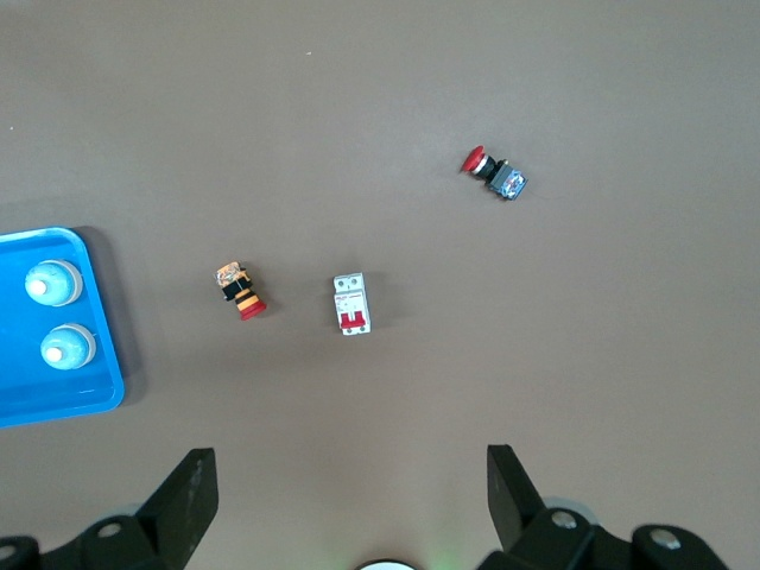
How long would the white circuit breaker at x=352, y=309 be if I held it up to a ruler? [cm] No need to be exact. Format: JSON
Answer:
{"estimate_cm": 8}
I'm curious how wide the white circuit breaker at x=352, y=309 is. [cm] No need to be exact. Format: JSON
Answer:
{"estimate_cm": 4}
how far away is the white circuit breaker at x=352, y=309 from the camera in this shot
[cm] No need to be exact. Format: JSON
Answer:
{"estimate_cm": 58}
